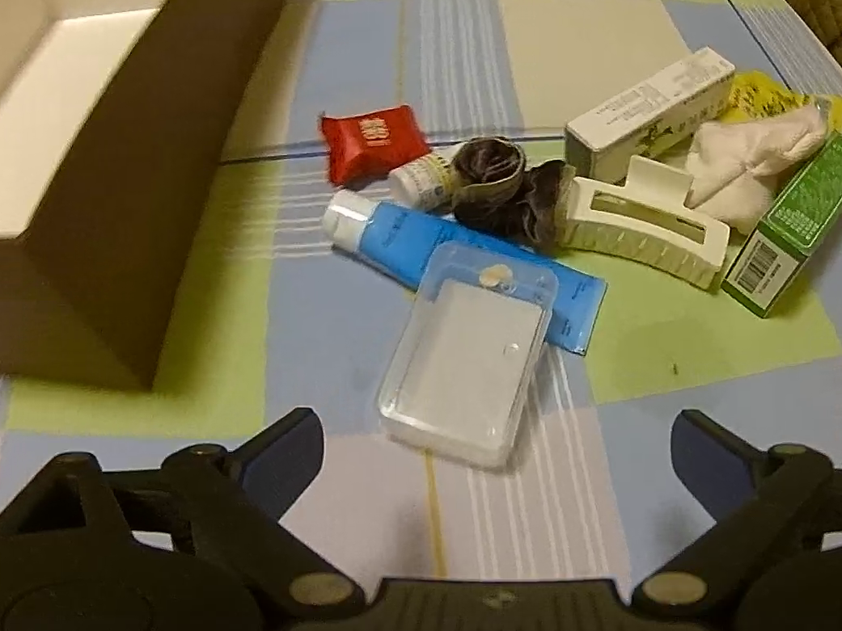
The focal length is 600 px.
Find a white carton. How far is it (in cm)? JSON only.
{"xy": [645, 120], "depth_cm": 31.9}
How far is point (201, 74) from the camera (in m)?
0.28
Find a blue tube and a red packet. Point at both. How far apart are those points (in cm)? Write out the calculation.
Blue tube: at (394, 237), depth ≈ 28.3 cm
Red packet: at (367, 145), depth ≈ 31.9 cm
Offset in the image plane ≈ 5.7 cm
Depth offset = 31.9 - 28.3 = 3.6 cm
Straight-line distance = √(offset in the image plane² + depth offset²) = √(5.7² + 3.6²) = 6.7 cm
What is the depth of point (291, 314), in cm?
27.7
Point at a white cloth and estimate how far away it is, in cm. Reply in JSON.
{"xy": [736, 160], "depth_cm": 29.8}
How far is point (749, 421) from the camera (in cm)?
26.2
